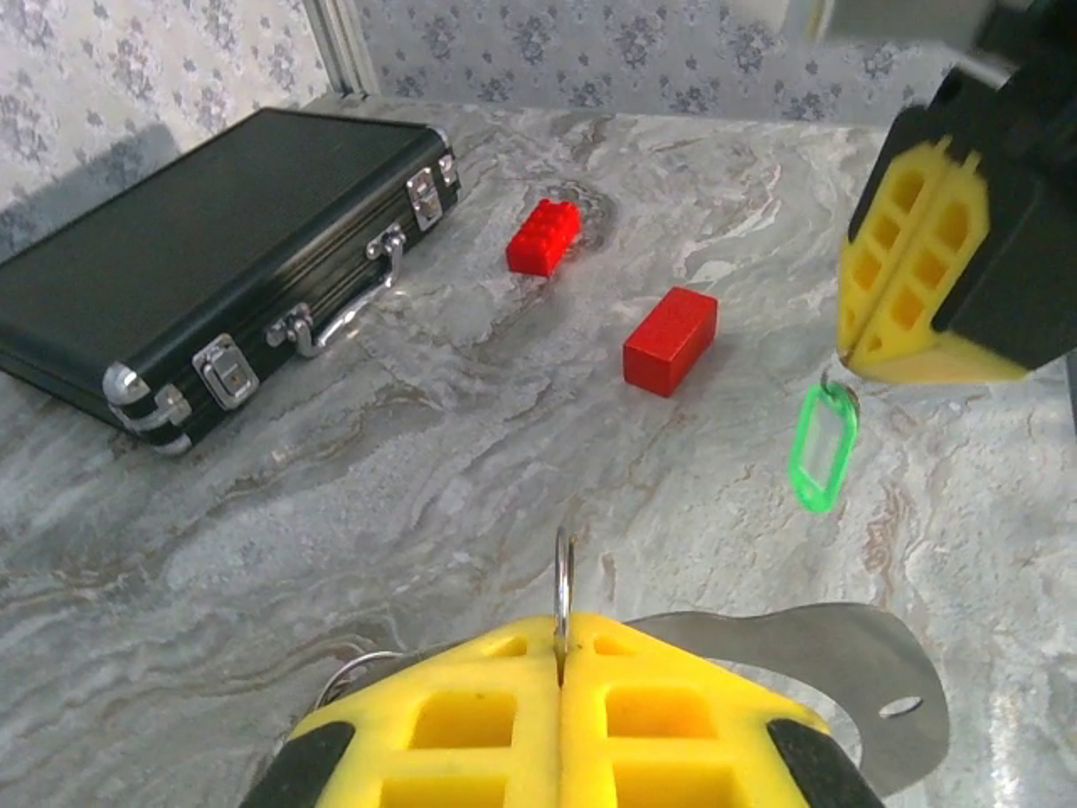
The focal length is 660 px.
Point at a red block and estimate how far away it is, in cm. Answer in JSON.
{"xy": [670, 339], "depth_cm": 36.4}
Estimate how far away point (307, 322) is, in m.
0.407
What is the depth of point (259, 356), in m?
0.396
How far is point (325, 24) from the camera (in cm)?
75.8
